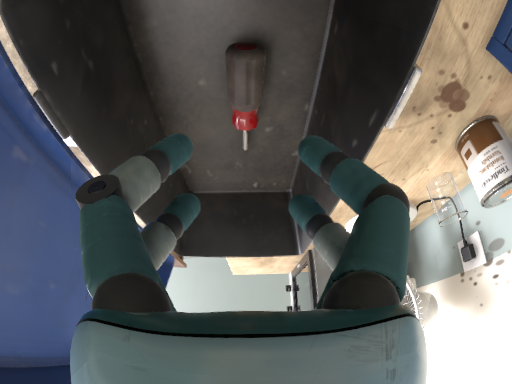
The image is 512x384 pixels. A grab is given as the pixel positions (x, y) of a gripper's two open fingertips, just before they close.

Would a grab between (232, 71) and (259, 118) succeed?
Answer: No

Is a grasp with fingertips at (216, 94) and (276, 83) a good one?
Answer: Yes

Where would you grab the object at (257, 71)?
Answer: [[217, 83], [272, 82]]

